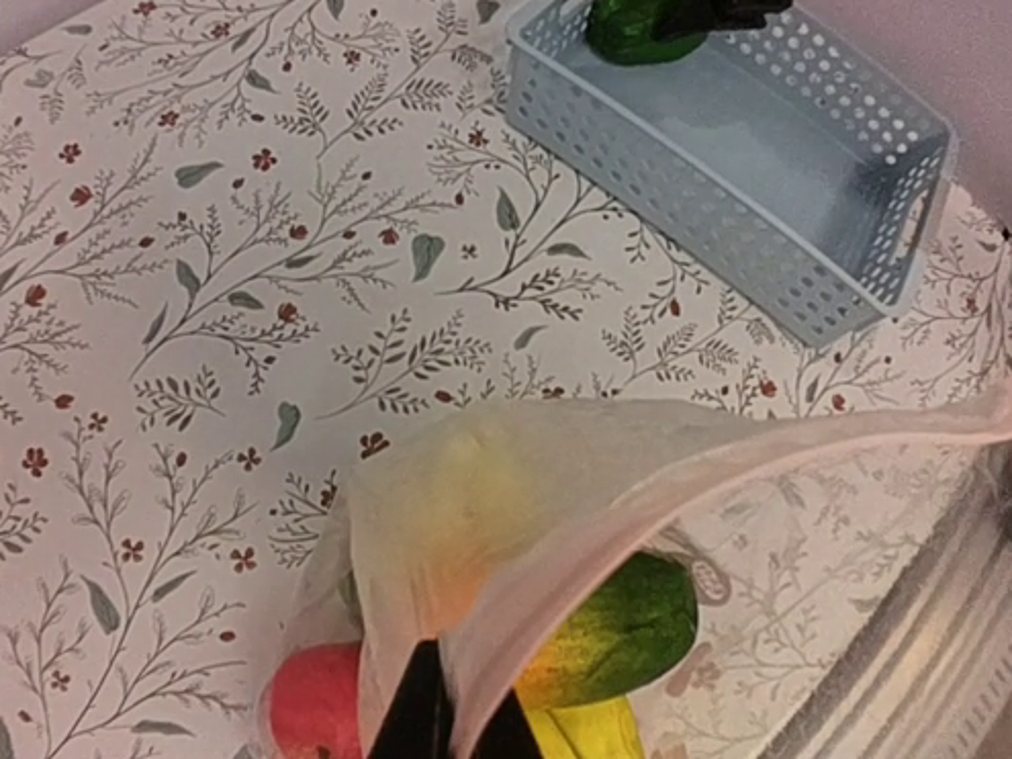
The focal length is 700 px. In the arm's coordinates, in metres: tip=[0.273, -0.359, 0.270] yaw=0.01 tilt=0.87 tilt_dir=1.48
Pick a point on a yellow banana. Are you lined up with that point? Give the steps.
Yellow banana: pixel (604, 735)
Where the gripper would land if lowered straight down: (393, 622)
Error right in the picture ≈ 0.074 m
Error up in the picture ≈ -0.043 m
Picture right, in the arm's axes = (cos(yaw), sin(yaw)) = (cos(0.01), sin(0.01)) = (1.000, 0.010)
Picture up, in the arm's axes = (-sin(yaw), cos(yaw)) = (-0.010, 1.000)
Move = error right · picture right + error up · picture up = 0.074 · (1.000, 0.010) + (-0.043) · (-0.010, 1.000) = (0.074, -0.042) m
New position = tip + move = (0.273, -0.359) + (0.074, -0.042) = (0.347, -0.401) m
Length of the move = √(0.074² + (-0.042)²) = 0.085 m
Lined up (within 0.02 m)? 0.085 ≥ 0.02, so no
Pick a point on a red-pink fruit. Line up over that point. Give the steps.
Red-pink fruit: pixel (317, 684)
Where the gripper would land if lowered straight down: (393, 622)
Error right in the picture ≈ -0.034 m
Error up in the picture ≈ -0.027 m
Picture right, in the arm's axes = (cos(yaw), sin(yaw)) = (cos(0.01), sin(0.01)) = (1.000, 0.010)
Picture up, in the arm's axes = (-sin(yaw), cos(yaw)) = (-0.010, 1.000)
Move = error right · picture right + error up · picture up = -0.034 · (1.000, 0.010) + (-0.027) · (-0.010, 1.000) = (-0.034, -0.027) m
New position = tip + move = (0.273, -0.359) + (-0.034, -0.027) = (0.239, -0.386) m
Length of the move = √((-0.034)² + (-0.027)²) = 0.043 m
Lined up before moving (within 0.02 m)? 0.043 ≥ 0.02, so no
